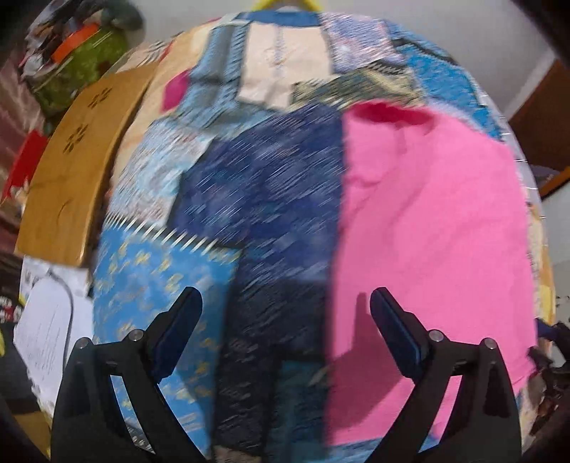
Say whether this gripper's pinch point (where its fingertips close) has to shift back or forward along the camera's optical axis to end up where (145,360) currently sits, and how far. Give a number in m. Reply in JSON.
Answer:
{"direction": "back", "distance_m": 0.075}

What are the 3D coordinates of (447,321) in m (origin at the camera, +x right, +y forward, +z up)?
(0.122, 0.120, -0.068)

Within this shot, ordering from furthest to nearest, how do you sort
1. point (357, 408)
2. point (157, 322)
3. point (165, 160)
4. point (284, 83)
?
point (284, 83) > point (165, 160) > point (357, 408) > point (157, 322)

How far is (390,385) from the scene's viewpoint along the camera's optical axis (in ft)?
0.36

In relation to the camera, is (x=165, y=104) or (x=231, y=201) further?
(x=165, y=104)

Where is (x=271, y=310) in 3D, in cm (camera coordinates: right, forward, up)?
(-0.9, 14.7, -5.6)

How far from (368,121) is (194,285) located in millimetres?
238

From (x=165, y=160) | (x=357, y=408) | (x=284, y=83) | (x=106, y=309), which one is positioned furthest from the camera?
(x=284, y=83)

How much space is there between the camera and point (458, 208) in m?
0.15

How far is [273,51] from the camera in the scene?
0.33 metres

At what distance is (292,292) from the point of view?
14.8 centimetres

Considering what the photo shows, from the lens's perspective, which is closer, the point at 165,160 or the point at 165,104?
the point at 165,160

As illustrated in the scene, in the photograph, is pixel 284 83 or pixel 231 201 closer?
pixel 231 201

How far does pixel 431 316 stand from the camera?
12.4 centimetres

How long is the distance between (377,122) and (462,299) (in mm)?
192

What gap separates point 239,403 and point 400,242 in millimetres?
171

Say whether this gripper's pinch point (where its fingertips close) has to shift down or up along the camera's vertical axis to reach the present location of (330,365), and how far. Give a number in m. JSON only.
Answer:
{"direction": "down", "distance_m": 0.056}

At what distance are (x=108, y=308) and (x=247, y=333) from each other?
0.491ft

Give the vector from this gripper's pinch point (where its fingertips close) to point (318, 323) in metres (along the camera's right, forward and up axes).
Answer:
(0.023, 0.006, -0.028)

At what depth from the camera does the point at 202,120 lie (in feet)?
0.86

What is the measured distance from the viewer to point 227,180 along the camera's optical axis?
0.21m

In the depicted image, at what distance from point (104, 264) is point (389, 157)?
0.980ft

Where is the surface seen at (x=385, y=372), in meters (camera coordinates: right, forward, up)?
(0.069, 0.115, -0.098)

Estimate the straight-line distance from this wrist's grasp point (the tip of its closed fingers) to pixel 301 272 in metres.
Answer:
0.03

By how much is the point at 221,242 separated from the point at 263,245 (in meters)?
0.05

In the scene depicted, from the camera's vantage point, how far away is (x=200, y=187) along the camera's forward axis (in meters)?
0.20

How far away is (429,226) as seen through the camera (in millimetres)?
150
